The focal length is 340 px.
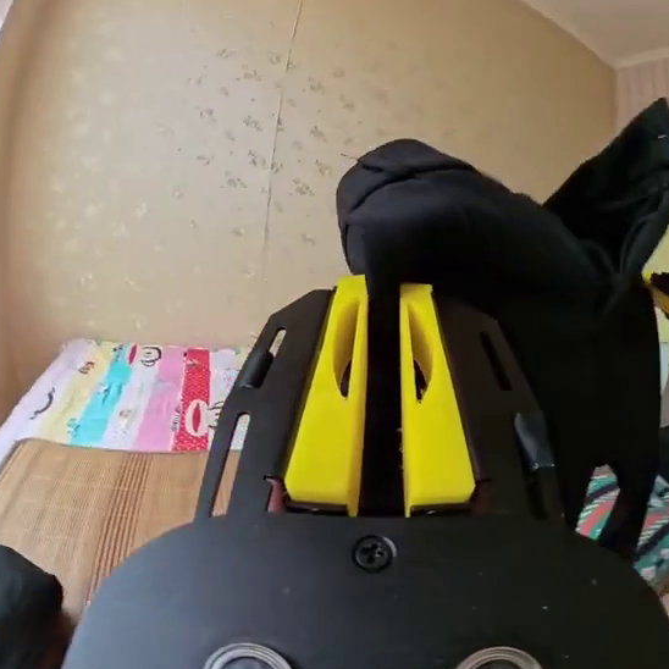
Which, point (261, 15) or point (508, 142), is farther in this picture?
point (508, 142)

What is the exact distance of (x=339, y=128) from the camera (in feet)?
3.931

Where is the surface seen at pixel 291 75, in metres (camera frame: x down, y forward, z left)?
(-0.969, 1.077, 0.203)

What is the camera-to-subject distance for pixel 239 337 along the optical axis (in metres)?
1.409

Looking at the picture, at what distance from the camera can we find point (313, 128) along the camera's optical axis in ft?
3.864

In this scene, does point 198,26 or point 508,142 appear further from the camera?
point 508,142

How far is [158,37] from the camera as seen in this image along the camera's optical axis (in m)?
0.900

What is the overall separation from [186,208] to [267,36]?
28.87 inches

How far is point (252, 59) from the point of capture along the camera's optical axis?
1.020m

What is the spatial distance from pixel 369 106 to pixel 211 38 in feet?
2.270

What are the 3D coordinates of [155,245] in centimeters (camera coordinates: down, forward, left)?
(-31.2, 120.5, 69.1)

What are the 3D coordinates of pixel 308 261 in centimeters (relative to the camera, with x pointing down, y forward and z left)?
(-28.9, 137.1, 10.9)

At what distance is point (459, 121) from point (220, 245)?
1172 mm

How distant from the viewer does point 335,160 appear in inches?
48.95

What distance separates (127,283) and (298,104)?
0.954 m

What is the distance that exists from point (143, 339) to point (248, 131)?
911 mm

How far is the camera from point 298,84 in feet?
3.603

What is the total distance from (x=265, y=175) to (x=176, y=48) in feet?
2.061

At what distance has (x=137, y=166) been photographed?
1.082m

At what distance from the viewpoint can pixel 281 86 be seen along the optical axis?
108.8 cm
